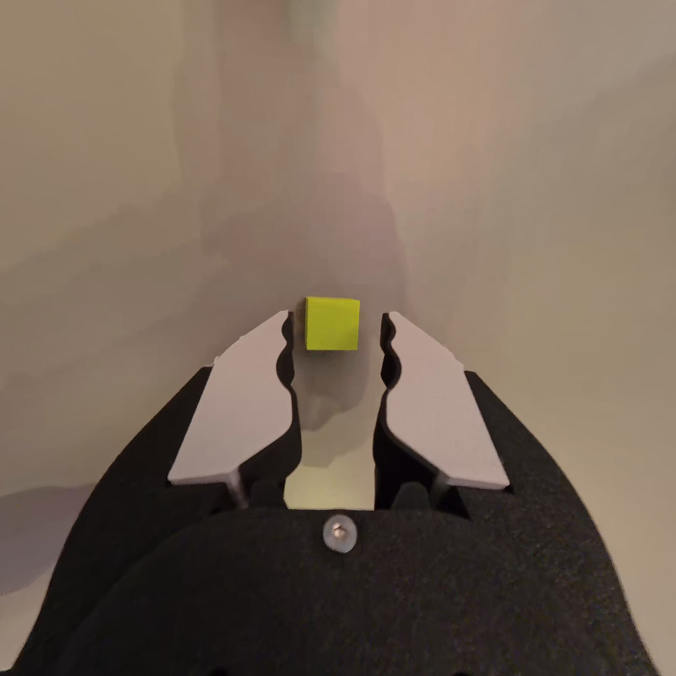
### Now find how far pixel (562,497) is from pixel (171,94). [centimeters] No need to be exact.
21 cm.

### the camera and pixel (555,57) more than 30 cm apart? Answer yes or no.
No.

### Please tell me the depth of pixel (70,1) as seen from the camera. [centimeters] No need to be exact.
12 cm.

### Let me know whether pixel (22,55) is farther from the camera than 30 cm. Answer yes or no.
No.

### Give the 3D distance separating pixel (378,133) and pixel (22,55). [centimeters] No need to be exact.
16 cm.

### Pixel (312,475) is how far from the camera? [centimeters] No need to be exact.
18 cm.

